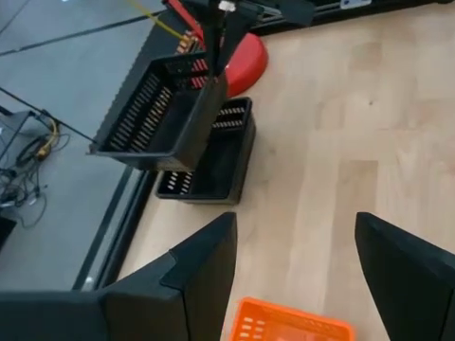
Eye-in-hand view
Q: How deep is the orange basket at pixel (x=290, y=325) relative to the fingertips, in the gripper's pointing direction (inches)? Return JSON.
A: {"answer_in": 6}
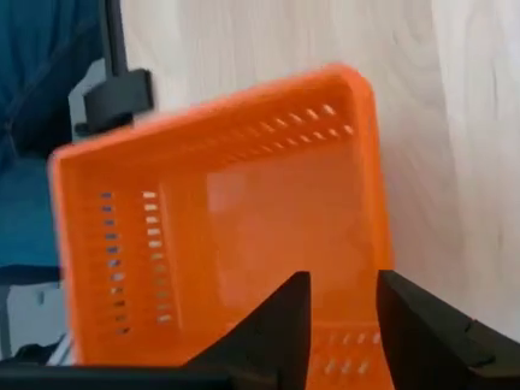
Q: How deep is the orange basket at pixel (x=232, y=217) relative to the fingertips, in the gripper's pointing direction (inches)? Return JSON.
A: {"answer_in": 4}
